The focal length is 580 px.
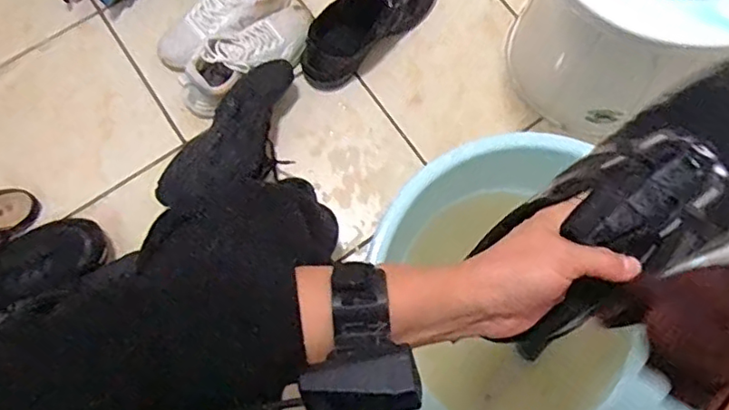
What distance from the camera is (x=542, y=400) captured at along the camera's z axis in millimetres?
885

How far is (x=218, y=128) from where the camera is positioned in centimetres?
88.6

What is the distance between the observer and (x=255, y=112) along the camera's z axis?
890mm

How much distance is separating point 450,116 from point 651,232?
0.638 m

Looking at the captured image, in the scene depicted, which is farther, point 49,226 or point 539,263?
point 49,226

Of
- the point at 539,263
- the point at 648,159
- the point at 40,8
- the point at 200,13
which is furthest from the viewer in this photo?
the point at 40,8

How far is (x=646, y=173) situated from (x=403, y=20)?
2.165ft

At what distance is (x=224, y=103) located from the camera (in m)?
0.883

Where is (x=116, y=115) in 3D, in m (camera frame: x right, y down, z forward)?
(-0.430, -0.157, 0.996)

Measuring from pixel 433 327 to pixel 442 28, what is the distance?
750mm

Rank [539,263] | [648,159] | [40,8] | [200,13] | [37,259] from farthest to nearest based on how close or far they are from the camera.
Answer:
[40,8]
[200,13]
[37,259]
[648,159]
[539,263]

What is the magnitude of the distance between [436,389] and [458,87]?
1.622ft

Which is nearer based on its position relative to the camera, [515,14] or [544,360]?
[544,360]

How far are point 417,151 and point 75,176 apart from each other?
56.6 cm

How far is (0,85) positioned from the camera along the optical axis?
39.88 inches

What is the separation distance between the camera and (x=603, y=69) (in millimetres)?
896

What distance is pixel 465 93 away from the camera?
992 millimetres

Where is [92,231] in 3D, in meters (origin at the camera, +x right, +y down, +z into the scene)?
(-0.408, 0.038, 0.875)

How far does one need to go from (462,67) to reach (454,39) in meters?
0.054

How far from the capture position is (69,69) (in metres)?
1.048

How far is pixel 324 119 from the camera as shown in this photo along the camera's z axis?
3.221 ft

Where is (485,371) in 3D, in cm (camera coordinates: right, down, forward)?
(18.1, 24.6, 88.9)

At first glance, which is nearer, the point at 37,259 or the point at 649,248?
the point at 649,248
